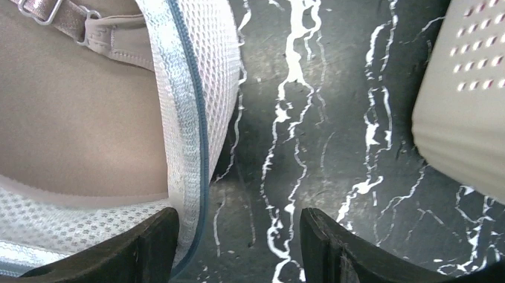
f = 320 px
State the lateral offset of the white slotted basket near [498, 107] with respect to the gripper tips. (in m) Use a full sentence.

To be in line with the white slotted basket near [498, 107], the fingertips should slide 0.103 m right.

